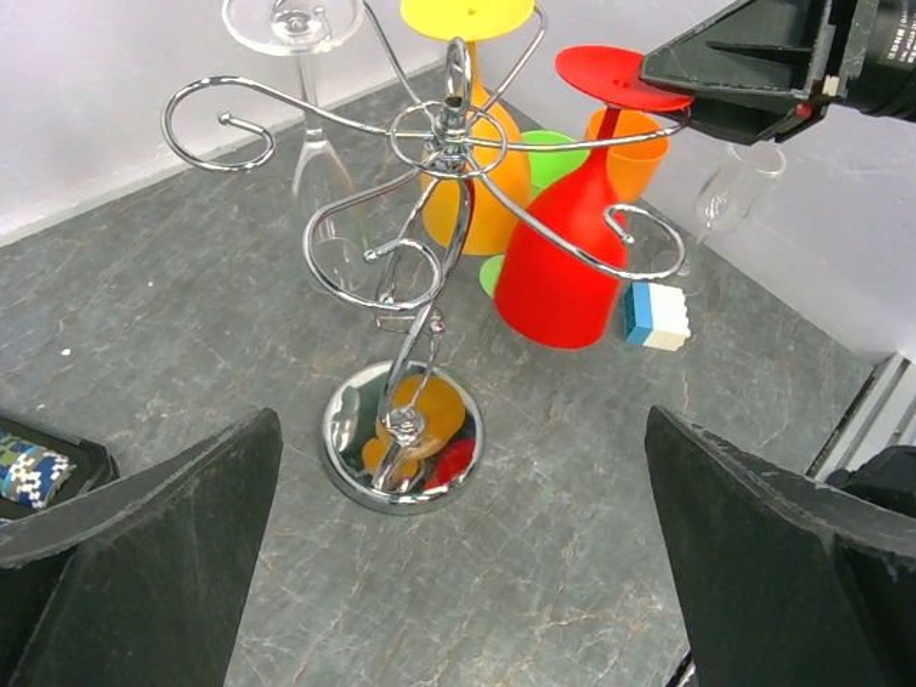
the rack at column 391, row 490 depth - 50.8 centimeters.
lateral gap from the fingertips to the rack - Left by 6.6 centimeters.
